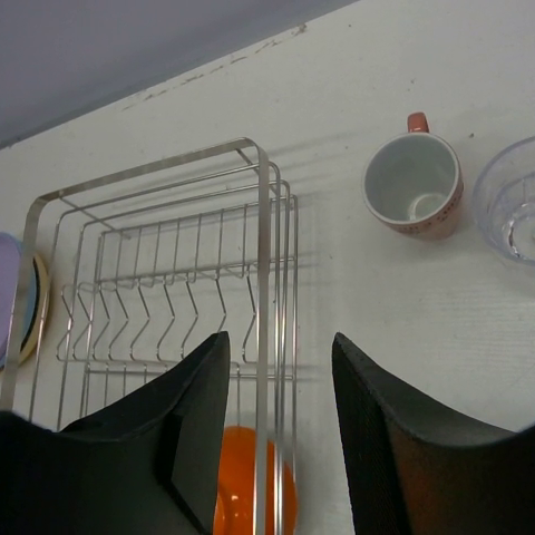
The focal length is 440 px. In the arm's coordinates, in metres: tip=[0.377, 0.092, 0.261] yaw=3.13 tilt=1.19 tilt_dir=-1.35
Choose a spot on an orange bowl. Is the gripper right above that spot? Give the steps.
Orange bowl: at (236, 465)
Where the gripper would land: (429, 361)
Offset right in the image ~ -0.142 m
Offset up in the image ~ -0.081 m
Image right, in the arm's axes = (cos(yaw), sin(yaw)) = (cos(3.13), sin(3.13)) = (-1.000, 0.012)
Image up, in the arm's axes = (-sin(yaw), cos(yaw)) = (-0.012, -1.000)
Move = offset right * image right + offset up * image up = -0.142 * (-1.000, 0.012) + (-0.081) * (-0.012, -1.000) = (0.143, 0.079) m
New position = tip + move = (0.377, 0.092) + (0.143, 0.079) = (0.520, 0.171) m
Length of the move = sqrt(0.143**2 + 0.079**2) = 0.163 m
Lined up (within 0.02 m)? 0.163 >= 0.02, so no
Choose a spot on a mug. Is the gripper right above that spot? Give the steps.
Mug: at (412, 184)
Where the gripper would land: (429, 361)
Offset right in the image ~ 0.005 m (as if seen from straight overhead; perspective puts the point's pixel left of the landing spot)
Offset up in the image ~ 0.141 m
Image right, in the arm's axes = (cos(yaw), sin(yaw)) = (cos(3.13), sin(3.13)) = (-1.000, 0.012)
Image up, in the arm's axes = (-sin(yaw), cos(yaw)) = (-0.012, -1.000)
Move = offset right * image right + offset up * image up = 0.005 * (-1.000, 0.012) + 0.141 * (-0.012, -1.000) = (-0.007, -0.141) m
New position = tip + move = (0.377, 0.092) + (-0.007, -0.141) = (0.370, -0.049) m
Length of the move = sqrt((-0.007)**2 + (-0.141)**2) = 0.141 m
Lined up (within 0.02 m)? 0.141 >= 0.02, so no
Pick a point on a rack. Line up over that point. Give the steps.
Rack: at (173, 251)
Where the gripper would land: (429, 361)
Offset right in the image ~ -0.281 m
Offset up in the image ~ 0.135 m
Image right, in the arm's axes = (cos(yaw), sin(yaw)) = (cos(3.13), sin(3.13)) = (-1.000, 0.012)
Image up, in the arm's axes = (-sin(yaw), cos(yaw)) = (-0.012, -1.000)
Move = offset right * image right + offset up * image up = -0.281 * (-1.000, 0.012) + 0.135 * (-0.012, -1.000) = (0.279, -0.138) m
New position = tip + move = (0.377, 0.092) + (0.279, -0.138) = (0.656, -0.046) m
Length of the move = sqrt(0.279**2 + (-0.138)**2) = 0.311 m
Lined up already (within 0.02 m)? 0.311 >= 0.02, so no
